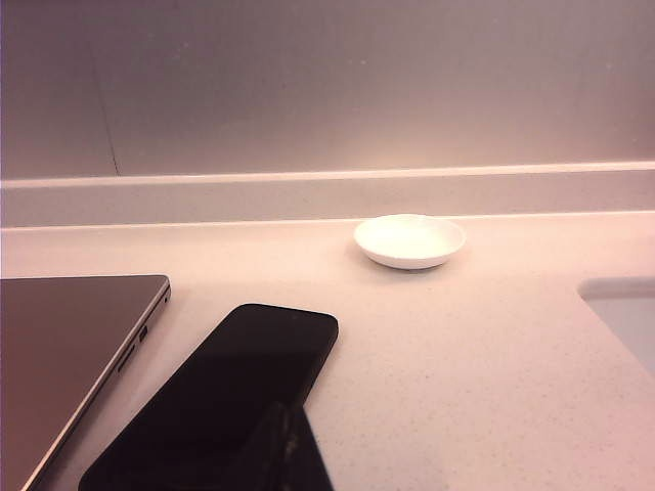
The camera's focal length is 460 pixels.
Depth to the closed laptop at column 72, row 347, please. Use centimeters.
28.4 centimeters

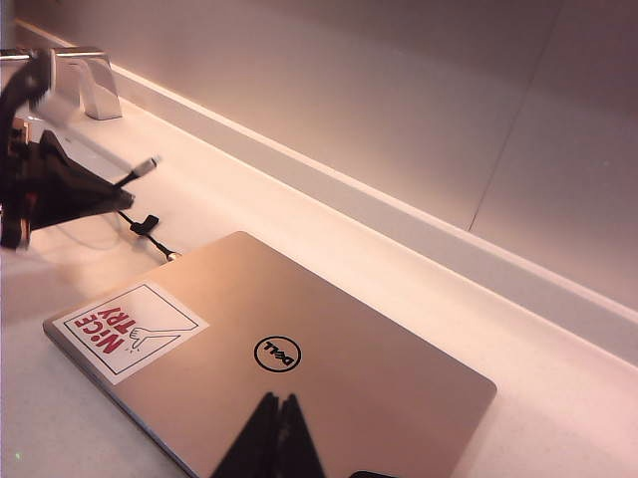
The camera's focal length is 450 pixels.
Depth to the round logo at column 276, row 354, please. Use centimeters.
38.4 centimeters

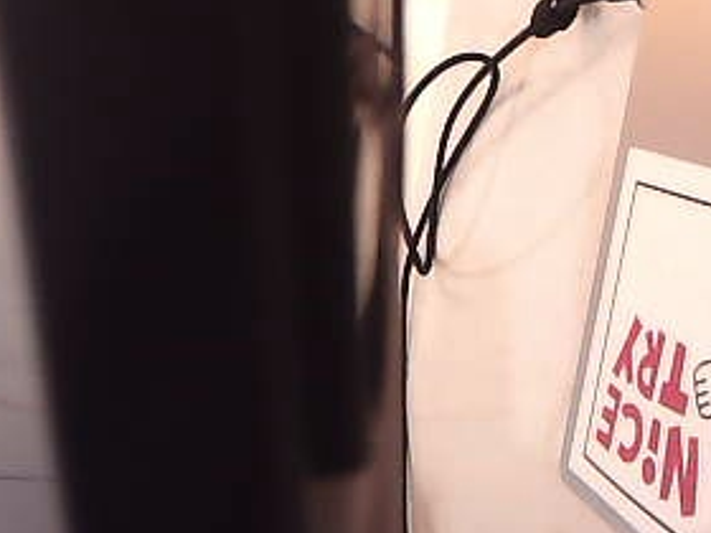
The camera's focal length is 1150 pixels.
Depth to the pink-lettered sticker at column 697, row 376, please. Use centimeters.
26.6 centimeters

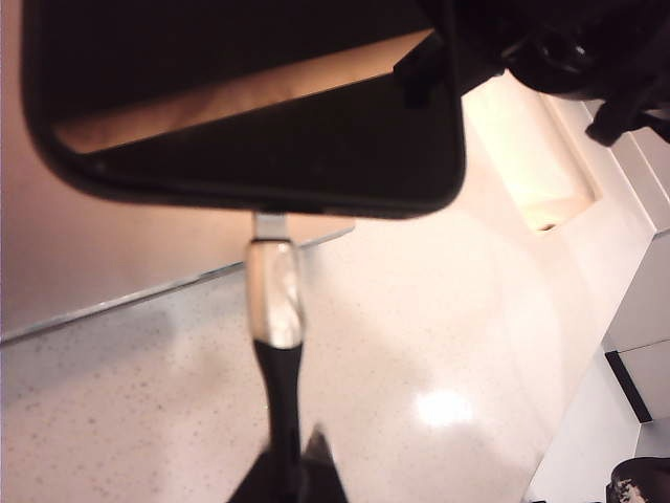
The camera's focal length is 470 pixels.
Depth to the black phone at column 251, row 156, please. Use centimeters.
7.7 centimeters

